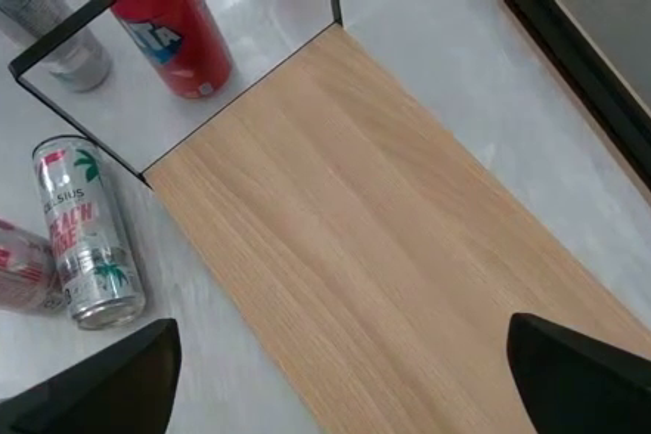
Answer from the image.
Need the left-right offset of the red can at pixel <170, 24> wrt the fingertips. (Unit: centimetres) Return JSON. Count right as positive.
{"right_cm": -10.2}
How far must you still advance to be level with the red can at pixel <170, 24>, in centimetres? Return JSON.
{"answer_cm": 29.4}
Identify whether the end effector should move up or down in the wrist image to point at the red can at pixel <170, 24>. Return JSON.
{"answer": "up"}
